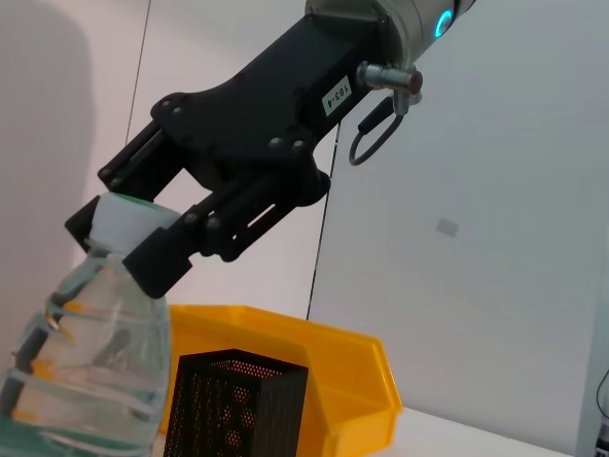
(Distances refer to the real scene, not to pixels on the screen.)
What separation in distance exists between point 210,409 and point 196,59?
43.4 cm

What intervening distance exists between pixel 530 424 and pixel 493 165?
1.153 ft

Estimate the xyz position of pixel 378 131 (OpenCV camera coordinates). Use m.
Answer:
(0.114, -0.151, 0.970)

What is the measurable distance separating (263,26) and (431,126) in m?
0.29

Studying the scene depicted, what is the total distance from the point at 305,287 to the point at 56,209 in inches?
18.26

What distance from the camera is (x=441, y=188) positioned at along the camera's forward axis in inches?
36.00

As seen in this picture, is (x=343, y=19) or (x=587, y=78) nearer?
(x=343, y=19)

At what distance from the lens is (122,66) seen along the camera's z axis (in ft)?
2.09

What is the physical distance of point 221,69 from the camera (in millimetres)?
759

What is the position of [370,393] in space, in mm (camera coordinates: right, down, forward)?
(66, 163, 623)

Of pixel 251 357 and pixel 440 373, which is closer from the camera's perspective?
pixel 251 357

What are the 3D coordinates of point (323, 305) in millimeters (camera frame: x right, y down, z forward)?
(30, 121, 984)

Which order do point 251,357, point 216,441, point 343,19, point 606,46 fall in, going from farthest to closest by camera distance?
point 606,46
point 251,357
point 216,441
point 343,19

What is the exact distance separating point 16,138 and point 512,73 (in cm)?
65.1

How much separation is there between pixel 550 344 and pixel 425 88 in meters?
0.41

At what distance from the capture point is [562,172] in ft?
2.77

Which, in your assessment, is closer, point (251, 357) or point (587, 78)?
point (251, 357)

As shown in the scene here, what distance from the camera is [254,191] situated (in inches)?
11.09

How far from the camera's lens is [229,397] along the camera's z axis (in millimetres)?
426

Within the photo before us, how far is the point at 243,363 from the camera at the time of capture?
505mm

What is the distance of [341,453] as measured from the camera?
0.52 m

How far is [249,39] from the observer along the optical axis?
79.4 cm

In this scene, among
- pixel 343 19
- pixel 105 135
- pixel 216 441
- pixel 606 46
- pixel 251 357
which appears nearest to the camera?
pixel 343 19
